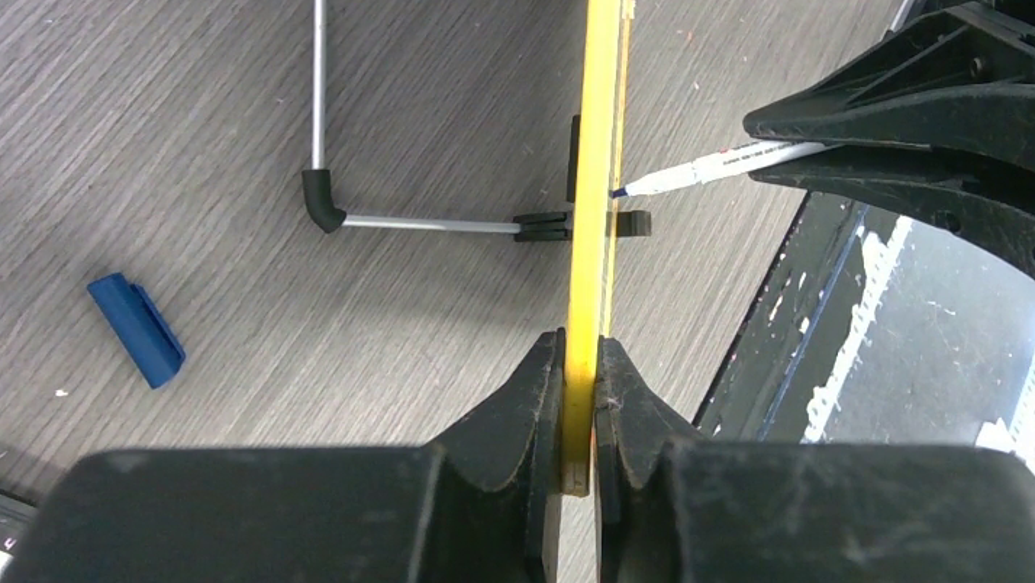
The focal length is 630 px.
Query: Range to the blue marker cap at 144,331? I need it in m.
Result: Approximately 0.219 m
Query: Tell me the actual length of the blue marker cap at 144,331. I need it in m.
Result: Approximately 0.041 m
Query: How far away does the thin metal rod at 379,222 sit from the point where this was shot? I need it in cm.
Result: Approximately 27.1 cm
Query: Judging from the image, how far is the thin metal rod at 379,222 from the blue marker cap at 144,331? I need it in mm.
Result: Approximately 94 mm
